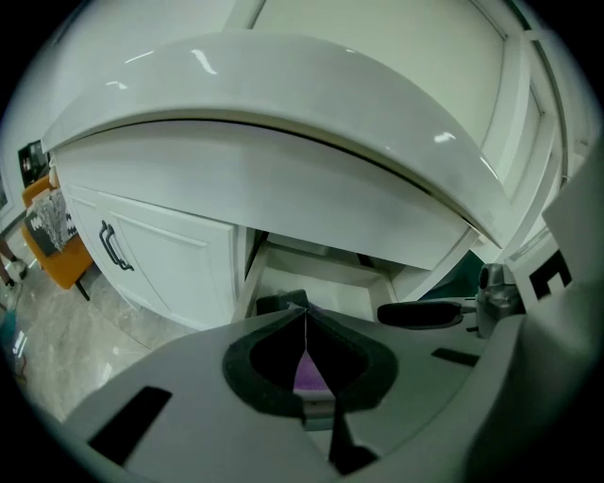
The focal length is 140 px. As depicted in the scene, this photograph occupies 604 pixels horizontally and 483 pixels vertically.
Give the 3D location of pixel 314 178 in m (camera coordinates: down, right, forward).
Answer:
(-0.049, 0.009, 0.108)

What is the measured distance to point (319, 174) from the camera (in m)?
0.106

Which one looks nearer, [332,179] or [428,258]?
[332,179]

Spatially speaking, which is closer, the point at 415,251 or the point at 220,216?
the point at 220,216

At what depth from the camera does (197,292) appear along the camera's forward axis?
21.9cm

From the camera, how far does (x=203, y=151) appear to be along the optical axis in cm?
9.2

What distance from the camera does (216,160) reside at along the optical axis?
98 mm

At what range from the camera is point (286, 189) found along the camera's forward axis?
0.114 m

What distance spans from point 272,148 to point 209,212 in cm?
8.8

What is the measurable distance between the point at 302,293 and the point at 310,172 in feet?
0.543

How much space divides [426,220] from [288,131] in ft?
0.519

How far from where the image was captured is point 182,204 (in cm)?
12.0

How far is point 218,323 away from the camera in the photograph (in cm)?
29.8

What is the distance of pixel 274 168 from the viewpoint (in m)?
0.104

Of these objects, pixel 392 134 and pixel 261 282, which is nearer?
pixel 392 134

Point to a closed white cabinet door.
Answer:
[159,264]

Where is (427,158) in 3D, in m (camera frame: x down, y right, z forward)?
(-0.048, 0.071, 0.060)

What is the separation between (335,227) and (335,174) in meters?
0.050

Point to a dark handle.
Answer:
[111,248]
